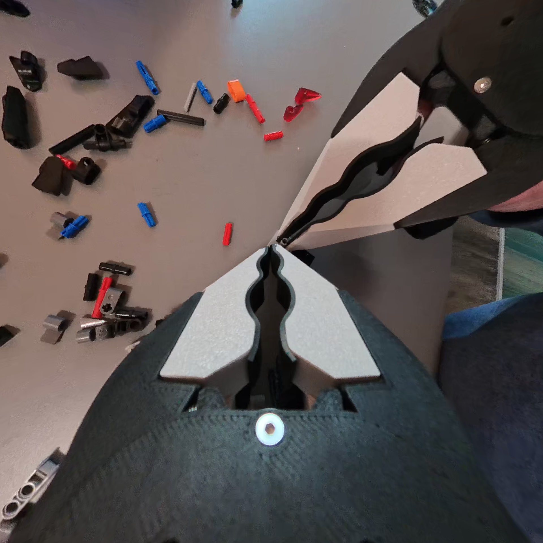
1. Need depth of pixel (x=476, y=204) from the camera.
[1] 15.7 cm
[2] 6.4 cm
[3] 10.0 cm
3
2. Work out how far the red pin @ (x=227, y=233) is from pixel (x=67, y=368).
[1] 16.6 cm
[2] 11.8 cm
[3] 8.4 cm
2
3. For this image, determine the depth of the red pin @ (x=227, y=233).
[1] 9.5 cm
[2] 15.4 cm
2
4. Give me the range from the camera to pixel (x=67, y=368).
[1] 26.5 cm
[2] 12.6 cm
2
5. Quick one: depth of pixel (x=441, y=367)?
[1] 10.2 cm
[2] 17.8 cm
2
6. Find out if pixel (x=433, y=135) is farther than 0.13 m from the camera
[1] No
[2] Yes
2
